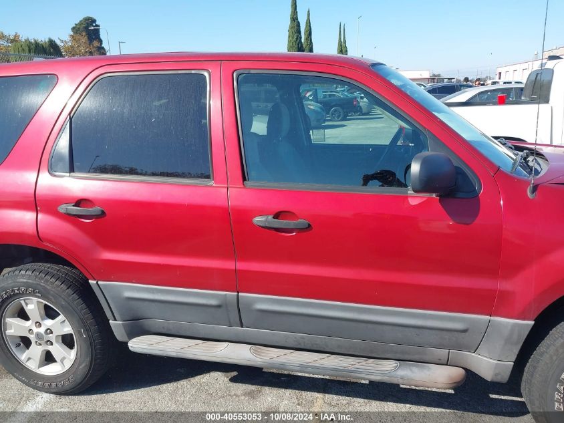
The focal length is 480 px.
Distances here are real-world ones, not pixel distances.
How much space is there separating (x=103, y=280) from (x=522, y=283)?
223cm

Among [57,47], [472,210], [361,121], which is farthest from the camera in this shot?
[57,47]

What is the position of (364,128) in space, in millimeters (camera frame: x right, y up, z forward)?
(482, 484, 2828)

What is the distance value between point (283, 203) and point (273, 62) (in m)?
0.78

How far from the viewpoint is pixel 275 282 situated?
8.42 feet

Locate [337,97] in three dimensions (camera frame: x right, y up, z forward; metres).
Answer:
(0.30, 0.62, 2.64)

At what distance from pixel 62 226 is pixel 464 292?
2.18 m

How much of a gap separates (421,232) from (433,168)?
1.10 feet

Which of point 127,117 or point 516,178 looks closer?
point 516,178

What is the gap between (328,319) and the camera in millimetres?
2562

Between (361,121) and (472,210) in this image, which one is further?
(361,121)

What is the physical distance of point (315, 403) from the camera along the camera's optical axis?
114 inches

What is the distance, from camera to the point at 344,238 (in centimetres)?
241

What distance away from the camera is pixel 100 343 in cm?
292

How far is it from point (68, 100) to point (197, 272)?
49.2 inches

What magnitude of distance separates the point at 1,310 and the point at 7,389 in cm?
57

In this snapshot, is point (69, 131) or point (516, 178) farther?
point (69, 131)

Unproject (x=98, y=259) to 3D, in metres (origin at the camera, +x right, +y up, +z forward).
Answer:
(-1.05, -0.27, 2.77)

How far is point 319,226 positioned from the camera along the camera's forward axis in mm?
2426

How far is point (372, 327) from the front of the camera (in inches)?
99.1

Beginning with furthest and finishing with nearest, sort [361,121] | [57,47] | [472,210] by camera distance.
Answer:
[57,47]
[361,121]
[472,210]

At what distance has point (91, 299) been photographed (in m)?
2.90

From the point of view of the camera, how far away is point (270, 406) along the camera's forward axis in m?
2.87
